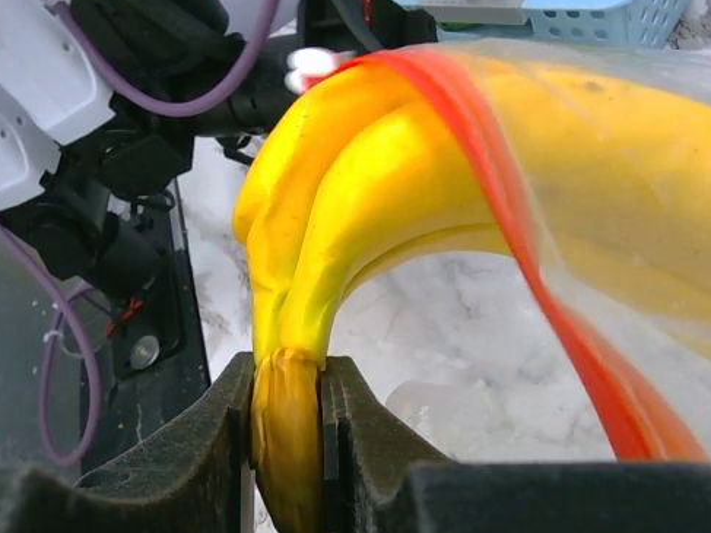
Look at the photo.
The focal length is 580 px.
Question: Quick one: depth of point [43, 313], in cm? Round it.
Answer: Approximately 56 cm

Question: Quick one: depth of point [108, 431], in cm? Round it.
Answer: Approximately 43 cm

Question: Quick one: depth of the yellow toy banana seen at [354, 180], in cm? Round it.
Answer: Approximately 13 cm

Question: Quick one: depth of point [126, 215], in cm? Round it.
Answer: Approximately 57 cm

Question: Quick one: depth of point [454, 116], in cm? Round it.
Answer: Approximately 12 cm

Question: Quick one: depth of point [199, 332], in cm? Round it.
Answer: Approximately 45 cm

